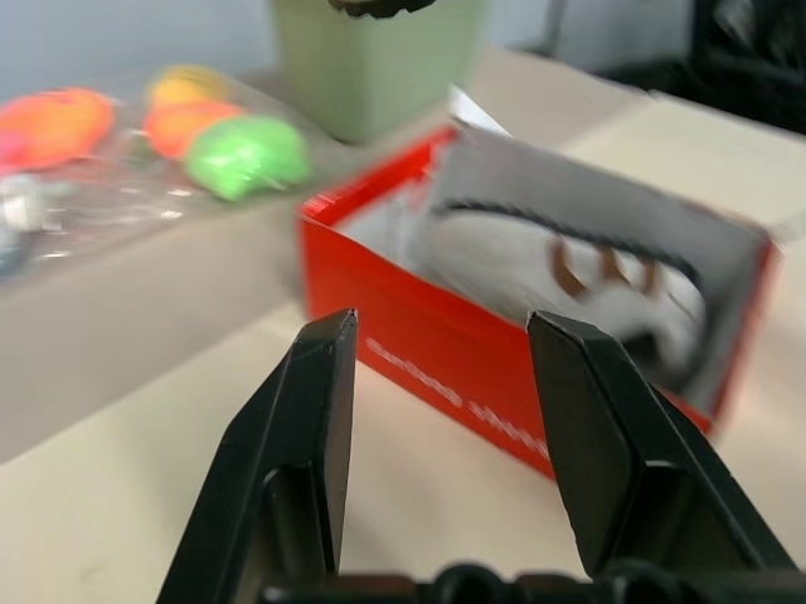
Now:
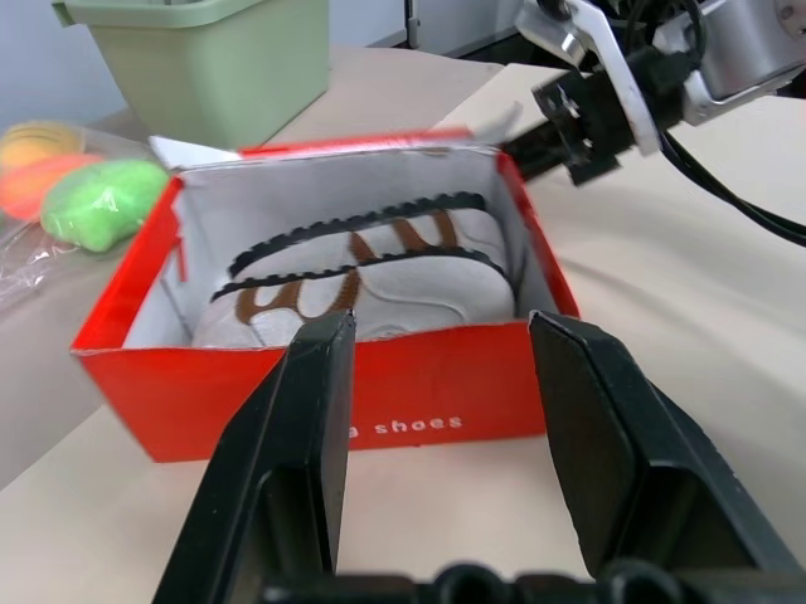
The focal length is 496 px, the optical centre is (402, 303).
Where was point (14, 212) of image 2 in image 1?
[160, 147]
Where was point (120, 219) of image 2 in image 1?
[254, 174]
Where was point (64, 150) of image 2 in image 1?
[214, 96]
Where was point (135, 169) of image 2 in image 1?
[275, 127]
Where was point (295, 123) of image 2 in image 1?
[427, 113]
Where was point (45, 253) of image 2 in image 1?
[181, 191]
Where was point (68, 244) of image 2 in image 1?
[203, 187]
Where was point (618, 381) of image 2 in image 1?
on the gripper
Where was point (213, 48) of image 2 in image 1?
[375, 26]
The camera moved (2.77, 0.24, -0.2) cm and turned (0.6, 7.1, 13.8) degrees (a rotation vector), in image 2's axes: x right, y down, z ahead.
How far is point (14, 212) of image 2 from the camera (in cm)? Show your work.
Match in image 1: (160, 147)
Lens distortion: too large to triangulate
Estimated depth ≈ 34.4 cm
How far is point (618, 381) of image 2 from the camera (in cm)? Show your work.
Match in image 1: it moves with the camera, so can't triangulate
Estimated depth ≈ 7.0 cm
